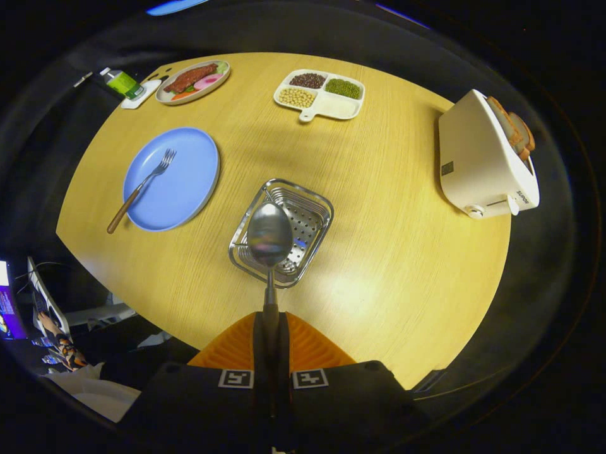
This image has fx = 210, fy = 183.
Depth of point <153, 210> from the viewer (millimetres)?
Looks like 285 millimetres.
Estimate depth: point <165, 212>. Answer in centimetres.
Maybe 28.4 centimetres.
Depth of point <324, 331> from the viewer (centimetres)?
The camera is 26.9 centimetres from point <324, 331>.
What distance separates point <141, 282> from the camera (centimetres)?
The camera is 28.3 centimetres from point <141, 282>.
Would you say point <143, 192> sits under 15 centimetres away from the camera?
No.
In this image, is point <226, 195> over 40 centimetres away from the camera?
No.
